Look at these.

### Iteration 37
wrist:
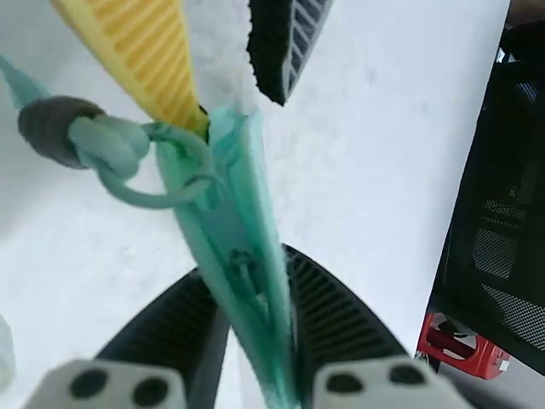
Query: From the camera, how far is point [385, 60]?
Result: About 35.8 cm from the camera.
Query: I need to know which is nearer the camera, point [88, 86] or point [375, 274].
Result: That's point [88, 86].
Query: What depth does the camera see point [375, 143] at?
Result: It's roughly 37.9 cm from the lens.

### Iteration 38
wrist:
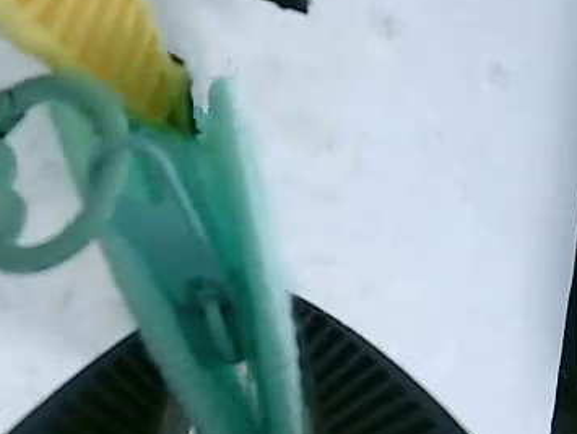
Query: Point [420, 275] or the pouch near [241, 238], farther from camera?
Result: Point [420, 275] lies farther out.
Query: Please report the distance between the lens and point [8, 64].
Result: The camera is 24.8 cm from point [8, 64].
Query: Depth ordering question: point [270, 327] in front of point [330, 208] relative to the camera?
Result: yes
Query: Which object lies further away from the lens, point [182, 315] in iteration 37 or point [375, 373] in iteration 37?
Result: Probably point [182, 315] in iteration 37.
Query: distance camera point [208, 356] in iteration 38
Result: Looks like 11.3 cm.
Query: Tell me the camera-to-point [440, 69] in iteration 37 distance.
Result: Roughly 41.3 cm.
